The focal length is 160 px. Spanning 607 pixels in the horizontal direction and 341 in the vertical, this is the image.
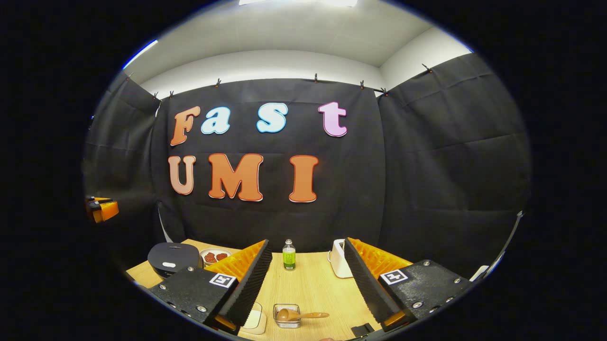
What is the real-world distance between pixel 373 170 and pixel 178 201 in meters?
1.431

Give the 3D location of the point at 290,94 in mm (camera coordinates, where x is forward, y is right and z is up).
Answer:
(913, -96, 626)

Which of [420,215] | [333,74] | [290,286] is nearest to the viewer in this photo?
[290,286]

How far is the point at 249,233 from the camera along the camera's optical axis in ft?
2.797

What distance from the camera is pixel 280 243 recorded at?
2.846 feet

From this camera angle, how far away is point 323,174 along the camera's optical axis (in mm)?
912

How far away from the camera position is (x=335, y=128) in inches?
36.31

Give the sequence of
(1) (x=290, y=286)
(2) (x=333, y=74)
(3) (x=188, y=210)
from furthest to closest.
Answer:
(2) (x=333, y=74)
(3) (x=188, y=210)
(1) (x=290, y=286)

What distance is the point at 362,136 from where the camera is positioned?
940mm

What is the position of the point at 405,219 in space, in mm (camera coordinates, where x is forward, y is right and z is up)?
(723, 600, -311)

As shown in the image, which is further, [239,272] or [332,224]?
[332,224]

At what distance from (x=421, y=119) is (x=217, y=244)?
1.640 m

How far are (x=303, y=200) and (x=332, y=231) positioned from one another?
30.5 centimetres

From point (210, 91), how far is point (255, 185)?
932 mm

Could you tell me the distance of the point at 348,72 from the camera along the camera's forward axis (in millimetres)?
1130

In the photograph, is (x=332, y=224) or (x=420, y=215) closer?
(x=420, y=215)

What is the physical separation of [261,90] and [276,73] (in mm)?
298

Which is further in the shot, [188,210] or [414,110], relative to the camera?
[188,210]

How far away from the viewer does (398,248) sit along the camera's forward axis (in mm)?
701

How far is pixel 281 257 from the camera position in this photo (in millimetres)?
754

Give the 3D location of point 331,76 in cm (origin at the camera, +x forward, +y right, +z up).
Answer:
(109.0, 23.9, 99.8)

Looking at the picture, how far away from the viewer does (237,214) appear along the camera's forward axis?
0.849 metres

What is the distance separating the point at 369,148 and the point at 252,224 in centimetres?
94.7
